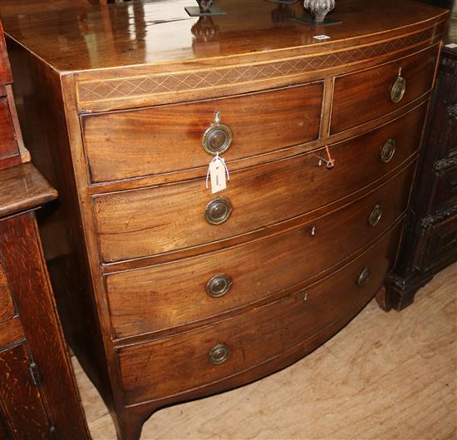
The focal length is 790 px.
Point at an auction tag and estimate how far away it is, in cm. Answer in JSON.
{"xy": [218, 175], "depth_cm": 178.2}
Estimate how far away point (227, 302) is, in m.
2.014
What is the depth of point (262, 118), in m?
1.783
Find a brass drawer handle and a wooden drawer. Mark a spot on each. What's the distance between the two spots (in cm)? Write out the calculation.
Brass drawer handle: pixel (217, 136), depth ≈ 174.3 cm
Wooden drawer: pixel (247, 195), depth ≈ 187.0 cm
Offset across the image ≈ 14.2 cm
Depth offset = 187.0 - 174.3 = 12.7 cm
Straight-line distance = √(offset across the image² + depth offset²) = √(14.2² + 12.7²) = 19.1 cm
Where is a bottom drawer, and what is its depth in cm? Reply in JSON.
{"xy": [252, 332], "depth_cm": 212.3}
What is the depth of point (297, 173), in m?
1.930
